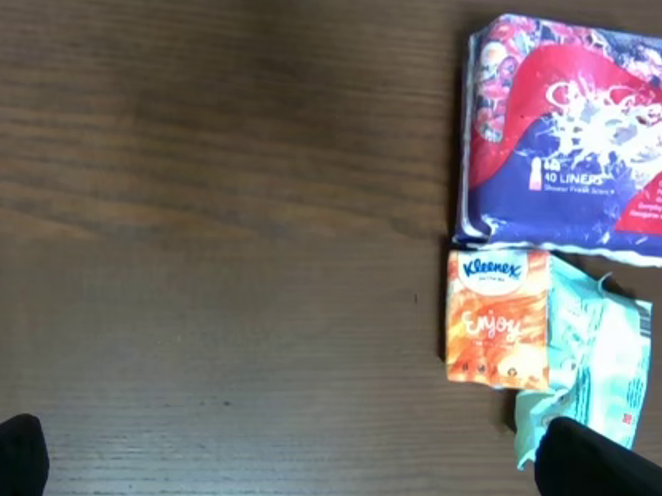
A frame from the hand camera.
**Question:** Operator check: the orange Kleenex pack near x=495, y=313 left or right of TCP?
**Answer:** Right, no doubt.

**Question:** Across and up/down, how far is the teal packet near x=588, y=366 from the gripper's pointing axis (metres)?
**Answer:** Go 0.167m right and 0.105m down.

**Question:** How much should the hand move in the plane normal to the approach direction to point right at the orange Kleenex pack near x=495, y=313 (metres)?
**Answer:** Shift 0.112m right and 0.075m down.

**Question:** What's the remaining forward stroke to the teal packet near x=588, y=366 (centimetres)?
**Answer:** Close to 16.1cm.

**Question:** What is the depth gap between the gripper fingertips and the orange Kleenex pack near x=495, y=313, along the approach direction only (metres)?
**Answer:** 0.169m.

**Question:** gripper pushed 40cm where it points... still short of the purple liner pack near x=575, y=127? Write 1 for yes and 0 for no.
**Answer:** 0

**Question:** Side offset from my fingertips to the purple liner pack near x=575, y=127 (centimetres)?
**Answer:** 14.7cm right, approximately.

